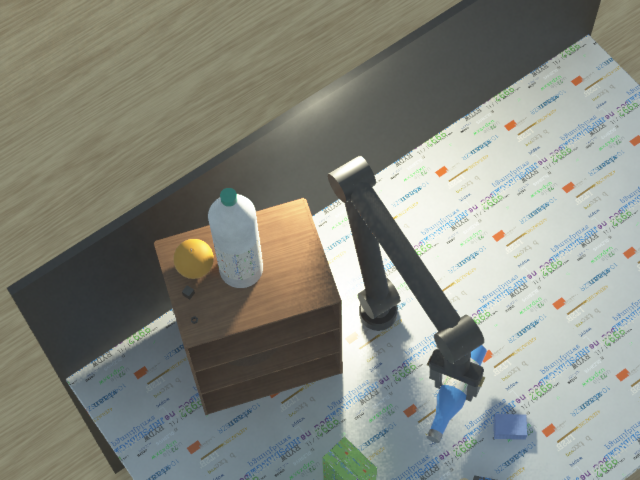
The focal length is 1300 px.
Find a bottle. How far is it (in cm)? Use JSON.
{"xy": [236, 239], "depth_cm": 238.6}
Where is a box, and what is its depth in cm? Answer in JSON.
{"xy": [510, 426], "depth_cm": 283.9}
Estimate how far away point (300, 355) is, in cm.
280.5
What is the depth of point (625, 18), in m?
4.257
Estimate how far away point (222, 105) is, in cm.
414.1
